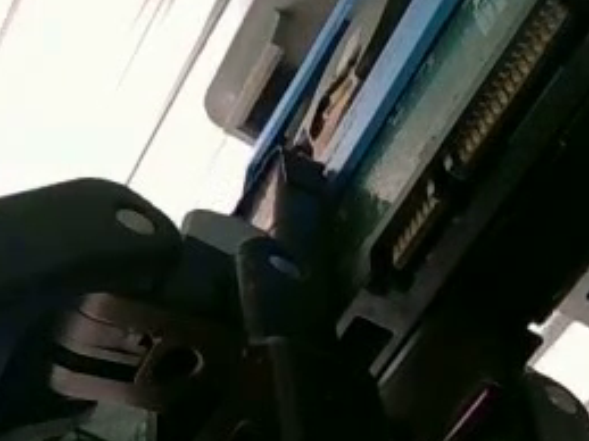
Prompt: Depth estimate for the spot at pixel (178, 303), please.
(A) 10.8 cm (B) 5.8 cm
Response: A

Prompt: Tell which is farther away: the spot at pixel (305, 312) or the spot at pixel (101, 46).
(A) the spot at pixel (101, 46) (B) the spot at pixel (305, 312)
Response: A

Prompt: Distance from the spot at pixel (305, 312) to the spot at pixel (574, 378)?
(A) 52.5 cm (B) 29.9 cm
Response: B

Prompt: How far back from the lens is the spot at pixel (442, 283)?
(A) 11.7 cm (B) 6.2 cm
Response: A

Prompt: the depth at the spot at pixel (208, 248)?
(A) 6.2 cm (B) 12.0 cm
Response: B

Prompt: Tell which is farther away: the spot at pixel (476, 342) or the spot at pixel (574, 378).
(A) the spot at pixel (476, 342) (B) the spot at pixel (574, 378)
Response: B

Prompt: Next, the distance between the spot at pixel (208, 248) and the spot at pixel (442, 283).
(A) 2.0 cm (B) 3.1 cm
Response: B

